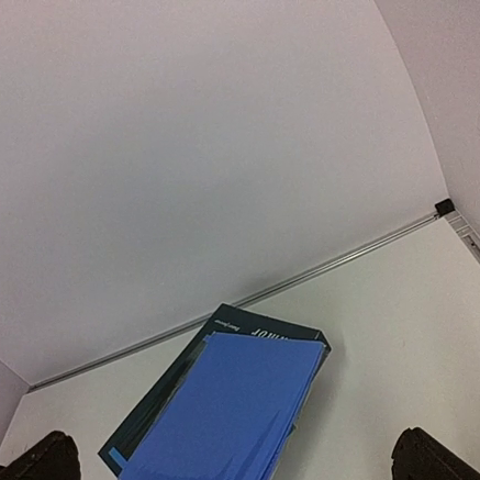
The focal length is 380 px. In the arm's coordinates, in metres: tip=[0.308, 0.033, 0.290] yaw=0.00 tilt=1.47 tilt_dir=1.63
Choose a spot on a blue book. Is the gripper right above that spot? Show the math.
Blue book: at (220, 423)
Spot straight below the gripper: below the image
Error right in the image: about -0.145 m
Error up in the image: about 0.169 m
Image right, in the arm's axes = (cos(yaw), sin(yaw)) = (cos(0.00), sin(0.00)) = (1.000, 0.000)
Image up, in the arm's axes = (-sin(yaw), cos(yaw)) = (0.000, 1.000)
Move = error right * image right + error up * image up = -0.145 * (1.000, 0.000) + 0.169 * (0.000, 1.000) = (-0.145, 0.169) m
Goal = tip + move = (0.308, 0.033) + (-0.145, 0.169) = (0.163, 0.202) m
Length of the move = sqrt((-0.145)^2 + 0.169^2) = 0.223 m
Lined up (within 0.02 m)? 0.223 >= 0.02, so no
